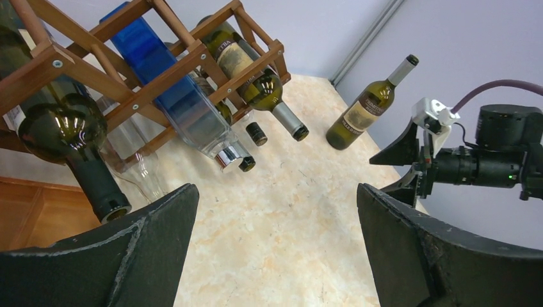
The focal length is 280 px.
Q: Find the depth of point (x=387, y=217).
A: ~0.108 metres
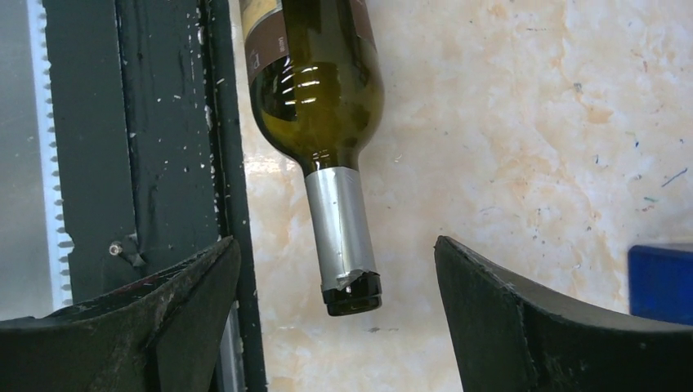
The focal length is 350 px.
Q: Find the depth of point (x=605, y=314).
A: ~0.077 metres
